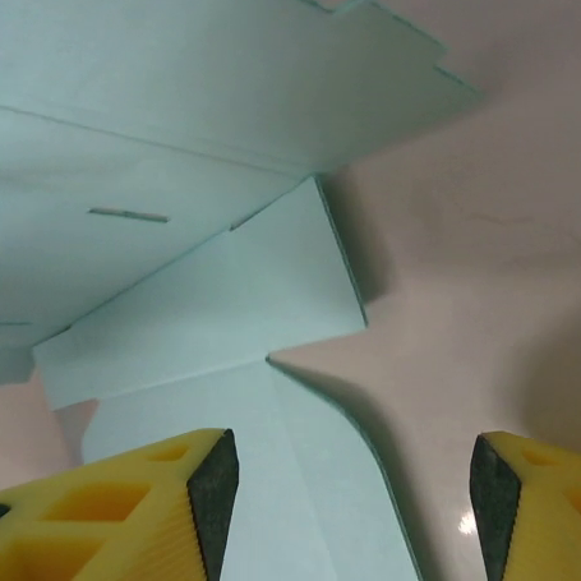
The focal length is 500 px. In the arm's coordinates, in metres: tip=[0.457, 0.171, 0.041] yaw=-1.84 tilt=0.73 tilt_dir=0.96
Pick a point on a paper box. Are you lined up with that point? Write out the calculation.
Paper box: pixel (197, 83)
Spot straight below the gripper: (423, 407)
Offset right in the image ≈ -0.014 m
Offset up in the image ≈ 0.065 m
Image right, in the arm's axes = (cos(yaw), sin(yaw)) = (cos(-1.84), sin(-1.84)) = (-0.266, -0.964)
Image up, in the arm's axes = (-sin(yaw), cos(yaw)) = (0.964, -0.266)
Move = offset right * image right + offset up * image up = -0.014 * (-0.266, -0.964) + 0.065 * (0.964, -0.266) = (0.066, -0.004) m
New position = tip + move = (0.457, 0.171) + (0.066, -0.004) = (0.523, 0.167) m
Length of the move = sqrt(0.066^2 + (-0.004)^2) = 0.066 m
Lined up (within 0.02 m)? 0.066 >= 0.02, so no
